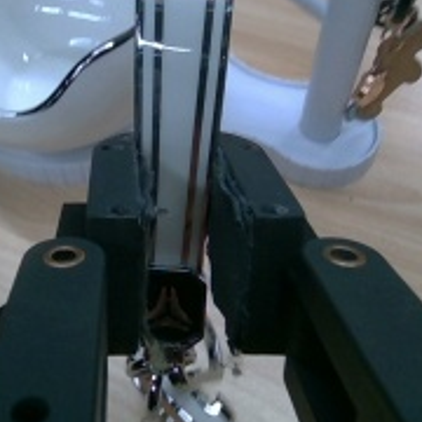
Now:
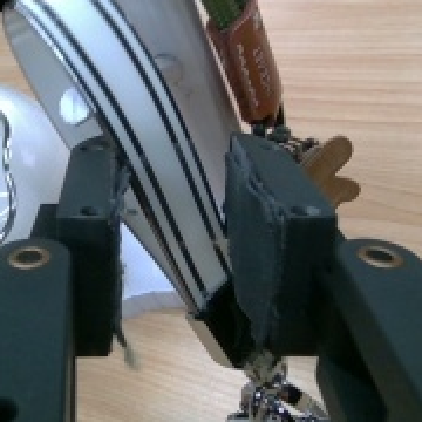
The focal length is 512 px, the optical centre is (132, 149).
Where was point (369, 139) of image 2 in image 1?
hidden
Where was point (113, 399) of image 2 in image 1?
hidden
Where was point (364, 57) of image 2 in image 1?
out of view
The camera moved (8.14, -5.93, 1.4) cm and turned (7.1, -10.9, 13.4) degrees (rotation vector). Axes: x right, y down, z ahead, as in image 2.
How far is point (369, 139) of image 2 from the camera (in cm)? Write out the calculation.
Same point in image 1: hidden, so can't triangulate
Depth ≈ 26.0 cm
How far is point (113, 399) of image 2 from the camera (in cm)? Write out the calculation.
Same point in image 1: hidden, so can't triangulate
Depth ≈ 22.5 cm
